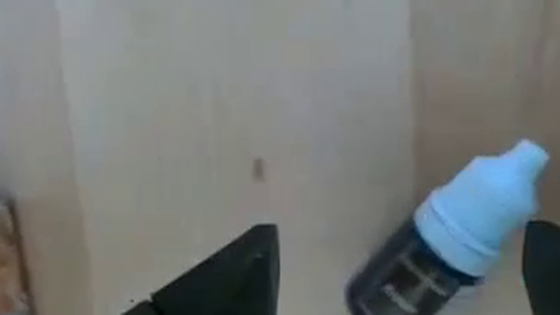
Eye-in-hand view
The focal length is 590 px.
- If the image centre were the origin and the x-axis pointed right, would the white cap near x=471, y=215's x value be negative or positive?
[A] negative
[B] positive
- B
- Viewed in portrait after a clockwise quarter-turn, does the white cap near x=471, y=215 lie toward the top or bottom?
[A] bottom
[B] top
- A
